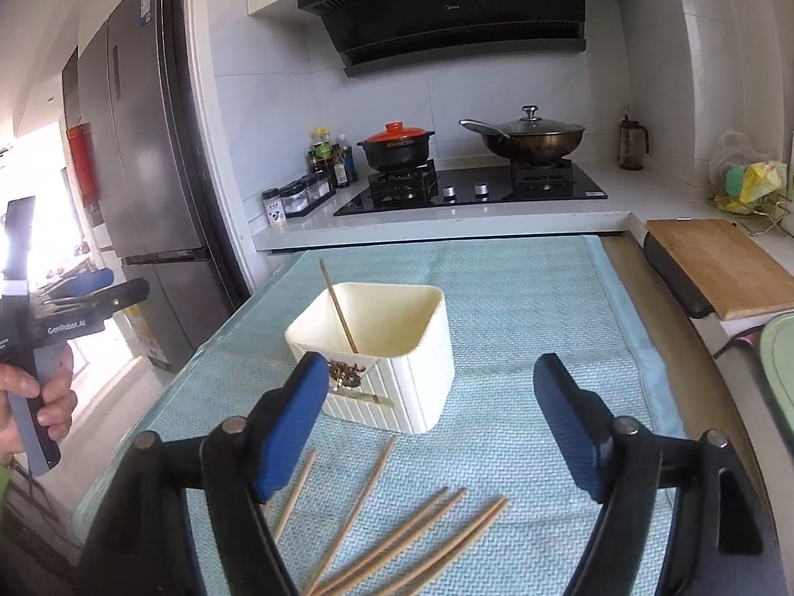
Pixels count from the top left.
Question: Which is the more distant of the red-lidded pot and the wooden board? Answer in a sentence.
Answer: My answer is the red-lidded pot.

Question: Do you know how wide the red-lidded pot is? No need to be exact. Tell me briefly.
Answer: 20 centimetres

